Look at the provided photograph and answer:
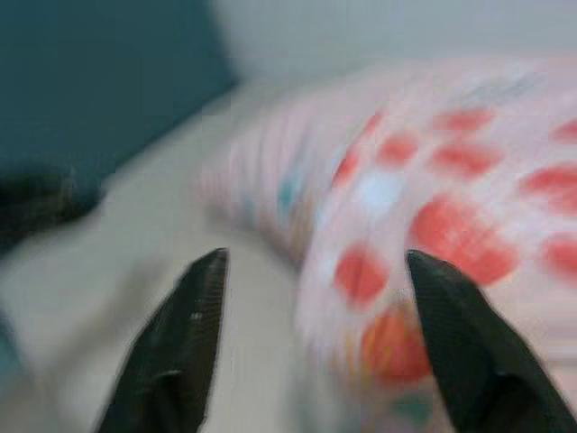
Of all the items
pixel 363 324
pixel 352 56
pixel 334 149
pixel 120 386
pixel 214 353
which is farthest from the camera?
pixel 352 56

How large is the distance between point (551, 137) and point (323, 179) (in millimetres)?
147

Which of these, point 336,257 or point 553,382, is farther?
point 336,257

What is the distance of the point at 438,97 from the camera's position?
29.4cm

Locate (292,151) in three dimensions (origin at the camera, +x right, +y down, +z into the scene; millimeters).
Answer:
(1, -53, 319)

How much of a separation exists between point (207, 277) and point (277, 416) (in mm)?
253

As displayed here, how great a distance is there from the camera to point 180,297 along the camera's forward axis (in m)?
0.085

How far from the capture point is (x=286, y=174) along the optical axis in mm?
311

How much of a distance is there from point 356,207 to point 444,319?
0.127m

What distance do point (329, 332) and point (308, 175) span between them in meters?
0.146

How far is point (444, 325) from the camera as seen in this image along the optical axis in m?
0.089

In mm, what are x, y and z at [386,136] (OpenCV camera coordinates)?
(70, -54, 266)

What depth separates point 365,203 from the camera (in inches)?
8.31

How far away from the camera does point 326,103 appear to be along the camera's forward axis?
0.359m

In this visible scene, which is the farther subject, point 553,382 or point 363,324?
point 363,324

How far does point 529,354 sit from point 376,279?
10.2 cm

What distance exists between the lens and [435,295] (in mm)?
93

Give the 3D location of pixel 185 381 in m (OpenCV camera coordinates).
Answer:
(-0.020, 0.033, 0.069)

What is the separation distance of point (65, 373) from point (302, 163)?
0.377 meters

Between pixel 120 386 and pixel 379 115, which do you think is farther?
pixel 379 115

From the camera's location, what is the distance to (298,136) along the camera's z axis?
32.7cm

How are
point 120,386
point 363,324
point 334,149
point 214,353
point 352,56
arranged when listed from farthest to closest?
point 352,56 > point 334,149 > point 363,324 > point 214,353 > point 120,386

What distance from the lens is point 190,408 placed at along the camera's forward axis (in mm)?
74
